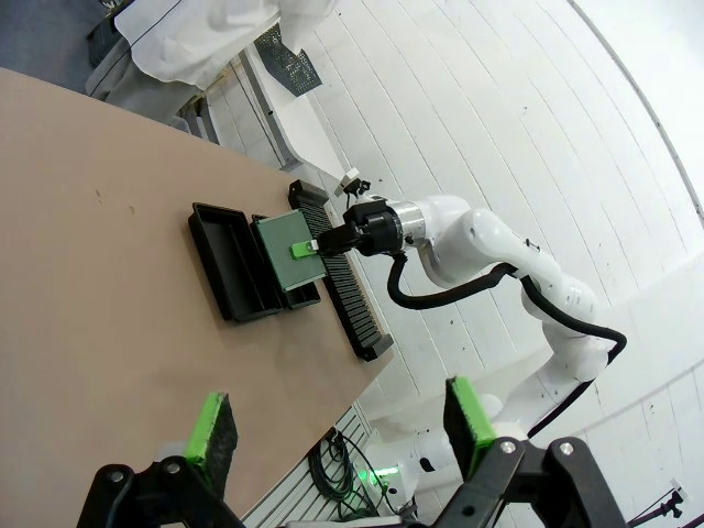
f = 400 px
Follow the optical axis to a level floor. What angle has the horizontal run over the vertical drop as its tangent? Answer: about 73 deg
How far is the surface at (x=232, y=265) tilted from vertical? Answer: about 89 deg
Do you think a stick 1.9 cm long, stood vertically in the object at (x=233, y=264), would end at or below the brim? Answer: yes
